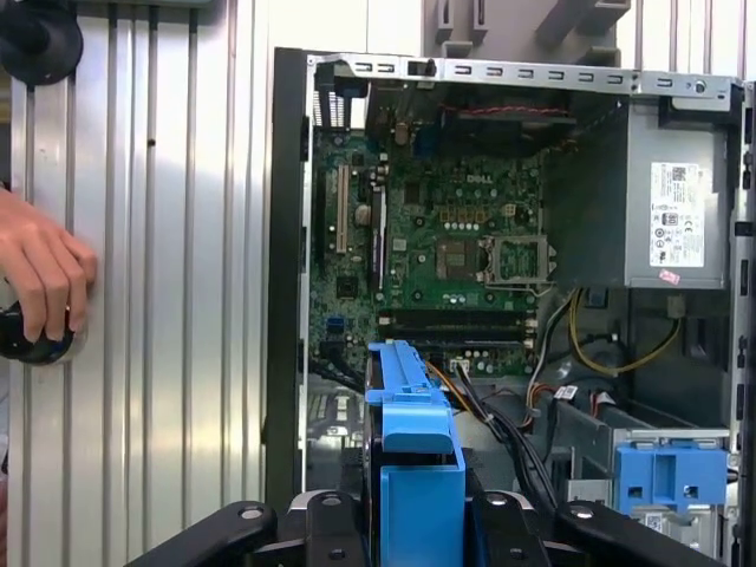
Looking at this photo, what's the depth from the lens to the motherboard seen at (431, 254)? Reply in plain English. Looks like 19.0 in.
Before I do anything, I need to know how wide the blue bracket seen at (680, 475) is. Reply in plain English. Close to 1.8 in.
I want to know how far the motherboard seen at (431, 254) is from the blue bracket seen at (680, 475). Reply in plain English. It comes to 11.0 in.
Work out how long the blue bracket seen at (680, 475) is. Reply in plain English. 3.2 in.
